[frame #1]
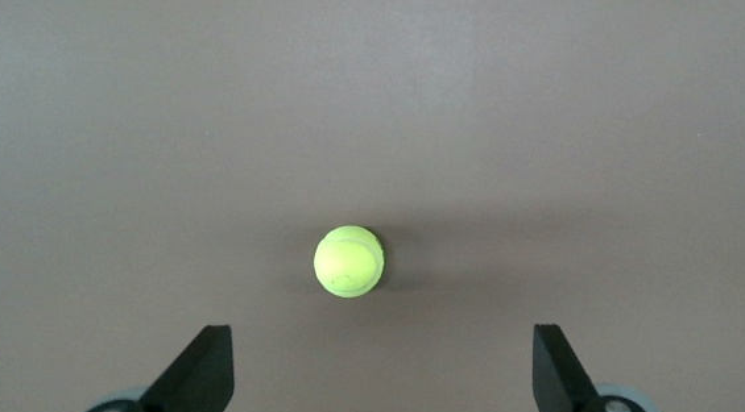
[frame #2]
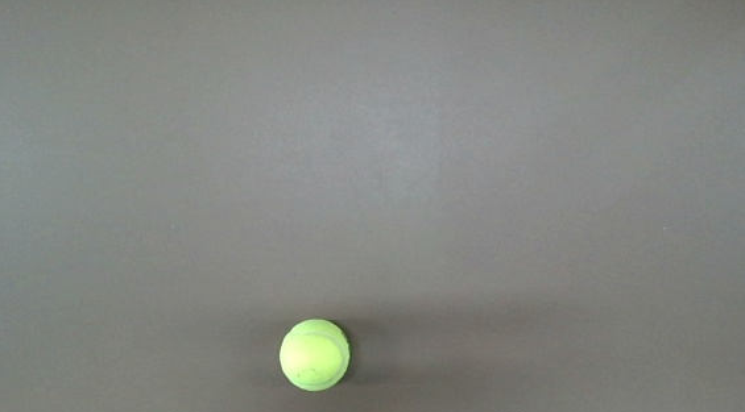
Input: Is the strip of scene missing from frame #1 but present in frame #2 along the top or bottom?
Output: top
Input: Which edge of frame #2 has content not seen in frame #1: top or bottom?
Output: top
